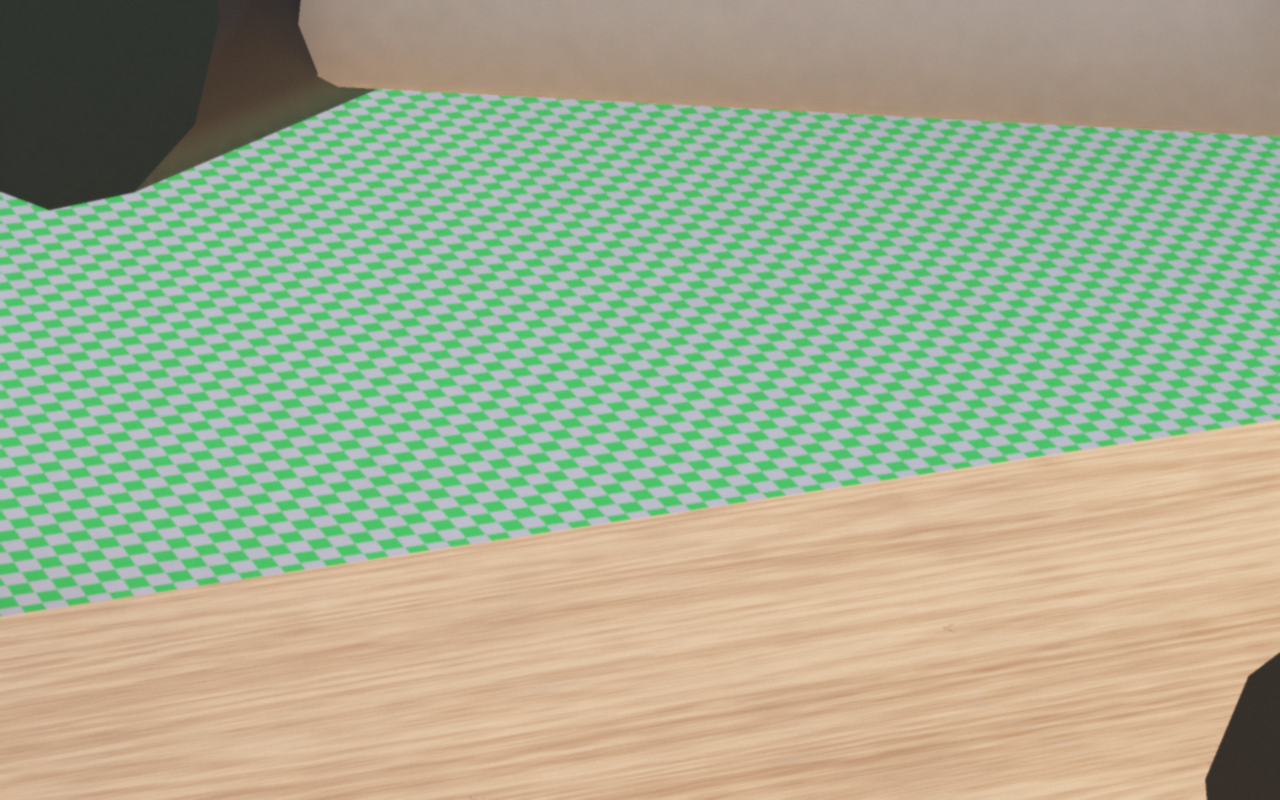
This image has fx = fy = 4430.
The surface at x=256, y=304 — depth, in cm?
The surface at x=256, y=304 lies at roughly 298.9 centimetres from the camera.
Is the surface at x=1232, y=773 nearer the camera than the surface at x=411, y=780, or is it the reverse?
The nearer to the camera, of the surface at x=1232, y=773 and the surface at x=411, y=780, is the surface at x=1232, y=773.
For this image, determine the depth of the surface at x=481, y=786. (in cm)
From where the picture was taken, the surface at x=481, y=786 is about 92.3 centimetres away.
Find the real distance, not the image one, between the surface at x=411, y=780 and the surface at x=256, y=304. (in cm)
The Euclidean distance from the surface at x=411, y=780 to the surface at x=256, y=304 measures 208.1 centimetres.
Report the depth value at the surface at x=1095, y=66. (in cm)
The surface at x=1095, y=66 is at a depth of 63.2 centimetres.
Estimate how far from the lens the surface at x=701, y=63 is. (in cm)
The z-distance from the camera to the surface at x=701, y=63 is 66.8 centimetres.
please estimate depth for the surface at x=255, y=247
(in cm)
Along the camera's viewing axis, the surface at x=255, y=247 is 307.5 centimetres out.
